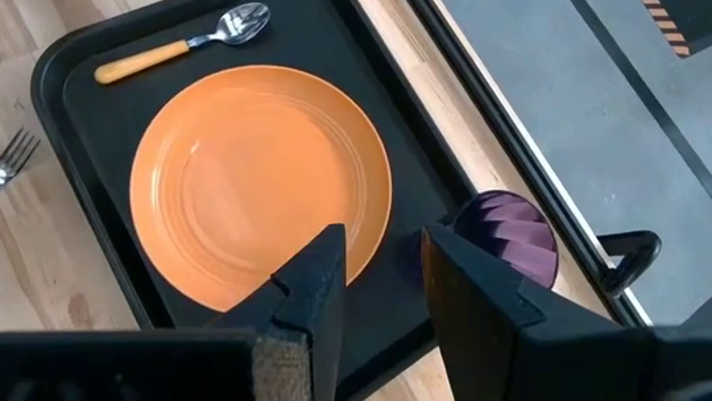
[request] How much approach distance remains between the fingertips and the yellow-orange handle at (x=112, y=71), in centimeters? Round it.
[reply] 35 centimeters
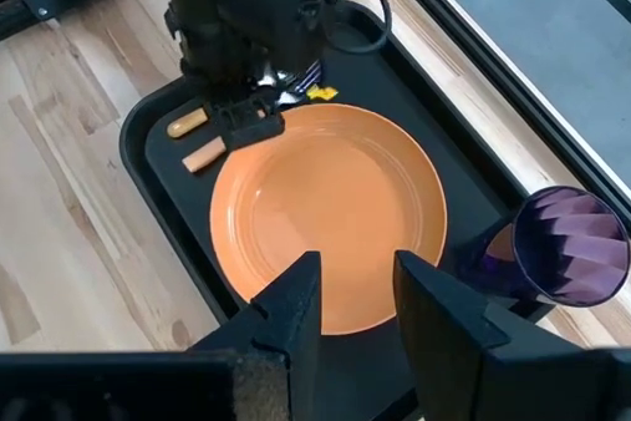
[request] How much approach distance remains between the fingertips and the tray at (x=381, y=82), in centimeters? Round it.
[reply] 43 centimeters
